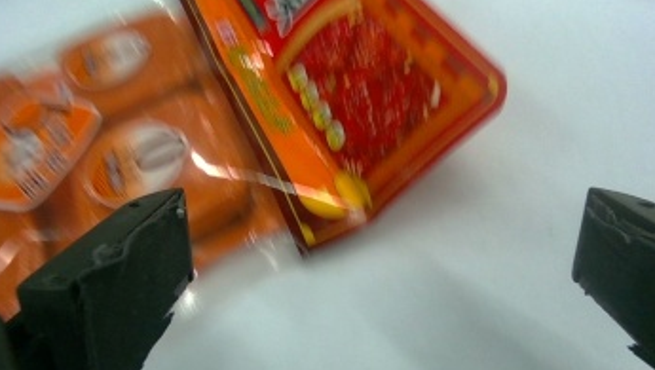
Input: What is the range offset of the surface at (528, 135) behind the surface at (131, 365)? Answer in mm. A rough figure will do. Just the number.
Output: 92
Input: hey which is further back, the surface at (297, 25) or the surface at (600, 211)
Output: surface at (297, 25)
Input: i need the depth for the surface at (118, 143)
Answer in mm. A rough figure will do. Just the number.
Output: 167
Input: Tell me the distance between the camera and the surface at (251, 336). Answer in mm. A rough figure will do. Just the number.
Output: 144
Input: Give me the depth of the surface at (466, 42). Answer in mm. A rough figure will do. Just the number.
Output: 131
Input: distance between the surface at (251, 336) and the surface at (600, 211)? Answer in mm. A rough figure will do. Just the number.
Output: 114
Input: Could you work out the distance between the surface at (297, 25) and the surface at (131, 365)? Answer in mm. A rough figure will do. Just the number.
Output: 147
